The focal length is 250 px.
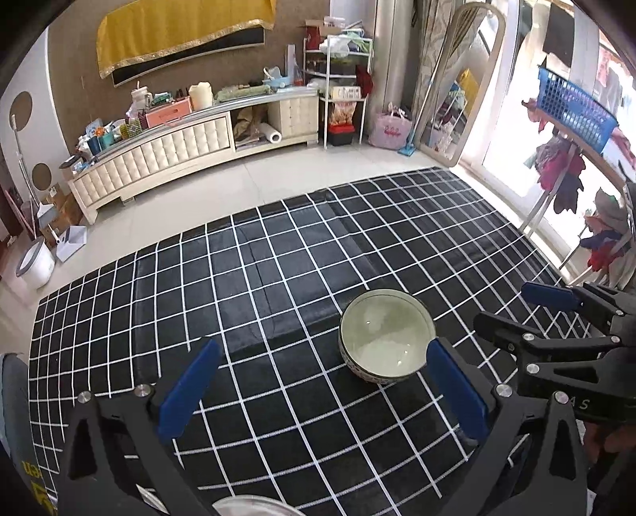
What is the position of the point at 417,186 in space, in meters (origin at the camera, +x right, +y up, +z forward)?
(0.209, 0.175, 0.483)

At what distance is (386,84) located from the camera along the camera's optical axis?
49.42 inches

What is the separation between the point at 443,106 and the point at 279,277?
7.506ft

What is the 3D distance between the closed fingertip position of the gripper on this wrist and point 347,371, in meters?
0.14

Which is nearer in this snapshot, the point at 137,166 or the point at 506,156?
the point at 137,166

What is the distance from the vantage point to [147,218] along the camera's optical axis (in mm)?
1026

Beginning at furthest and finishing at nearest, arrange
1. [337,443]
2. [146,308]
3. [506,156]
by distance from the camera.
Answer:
[506,156], [146,308], [337,443]

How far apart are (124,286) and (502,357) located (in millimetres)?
579

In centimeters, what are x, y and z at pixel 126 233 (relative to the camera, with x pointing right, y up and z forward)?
(-101.0, 16.8, 95.7)

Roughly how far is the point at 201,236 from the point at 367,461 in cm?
39.5

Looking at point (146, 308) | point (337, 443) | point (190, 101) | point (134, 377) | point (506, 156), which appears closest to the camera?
point (337, 443)

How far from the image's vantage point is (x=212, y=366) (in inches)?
3.84

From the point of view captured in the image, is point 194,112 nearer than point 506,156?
Yes

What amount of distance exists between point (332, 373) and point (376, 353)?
0.05 meters

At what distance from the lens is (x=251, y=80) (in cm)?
121.3

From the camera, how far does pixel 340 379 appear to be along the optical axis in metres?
0.24

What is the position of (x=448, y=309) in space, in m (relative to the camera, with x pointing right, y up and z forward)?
(0.173, -0.058, 0.298)

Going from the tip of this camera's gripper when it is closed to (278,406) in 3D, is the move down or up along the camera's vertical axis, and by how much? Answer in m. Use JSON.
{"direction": "down", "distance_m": 0.111}

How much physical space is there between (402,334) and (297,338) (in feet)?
0.40

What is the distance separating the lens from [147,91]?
89.9 centimetres

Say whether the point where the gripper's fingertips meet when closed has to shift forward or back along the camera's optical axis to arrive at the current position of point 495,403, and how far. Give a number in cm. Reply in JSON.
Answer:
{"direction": "back", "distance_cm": 7.5}

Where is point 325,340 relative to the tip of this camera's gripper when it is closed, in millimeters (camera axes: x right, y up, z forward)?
(5, -50, 141)

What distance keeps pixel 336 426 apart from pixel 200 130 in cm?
143.7

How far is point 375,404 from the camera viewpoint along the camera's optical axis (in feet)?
0.73

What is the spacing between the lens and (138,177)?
104.9cm

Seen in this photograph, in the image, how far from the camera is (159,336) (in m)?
0.26
